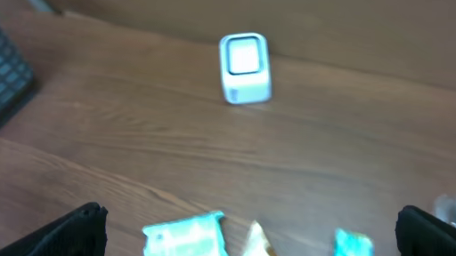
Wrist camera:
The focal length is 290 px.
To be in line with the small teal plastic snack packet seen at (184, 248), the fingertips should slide 0.111 m to the left.
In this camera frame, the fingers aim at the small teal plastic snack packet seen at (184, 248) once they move down.
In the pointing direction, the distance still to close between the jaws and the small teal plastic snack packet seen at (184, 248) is 0.232 m.
